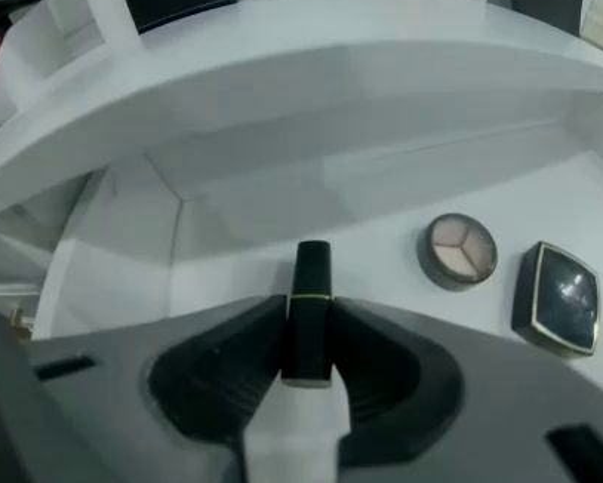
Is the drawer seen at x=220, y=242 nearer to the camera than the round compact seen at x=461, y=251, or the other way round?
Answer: The round compact sits closer.
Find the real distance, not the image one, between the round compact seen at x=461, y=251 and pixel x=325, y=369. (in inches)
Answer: My estimate is 4.0 inches.
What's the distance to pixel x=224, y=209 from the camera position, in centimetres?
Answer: The depth is 17.9 centimetres.
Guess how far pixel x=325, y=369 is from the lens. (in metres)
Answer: Maybe 0.110 metres.
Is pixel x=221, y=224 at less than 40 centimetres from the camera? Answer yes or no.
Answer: Yes
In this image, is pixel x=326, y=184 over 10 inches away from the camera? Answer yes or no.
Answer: No
